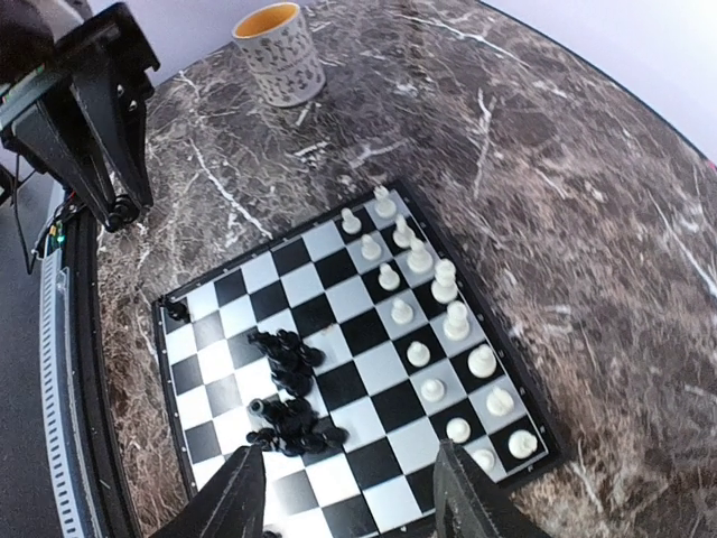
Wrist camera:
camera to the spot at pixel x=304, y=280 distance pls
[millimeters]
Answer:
326 millimetres
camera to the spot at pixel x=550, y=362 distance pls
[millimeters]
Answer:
260 millimetres
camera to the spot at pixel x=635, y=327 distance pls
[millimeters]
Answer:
250 millimetres
